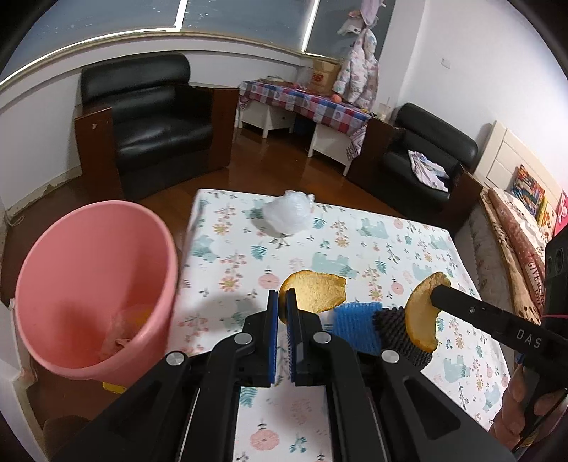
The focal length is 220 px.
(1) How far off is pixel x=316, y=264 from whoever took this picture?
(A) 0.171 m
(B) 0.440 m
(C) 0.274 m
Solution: (C)
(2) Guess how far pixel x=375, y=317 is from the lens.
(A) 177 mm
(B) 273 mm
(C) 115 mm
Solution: (A)
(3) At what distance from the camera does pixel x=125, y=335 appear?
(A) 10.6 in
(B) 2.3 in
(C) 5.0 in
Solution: (A)
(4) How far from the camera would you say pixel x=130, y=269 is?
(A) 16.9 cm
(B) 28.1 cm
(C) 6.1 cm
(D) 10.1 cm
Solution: (B)
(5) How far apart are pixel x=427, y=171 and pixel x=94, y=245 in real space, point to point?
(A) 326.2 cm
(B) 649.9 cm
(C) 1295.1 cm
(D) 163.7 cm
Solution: (D)
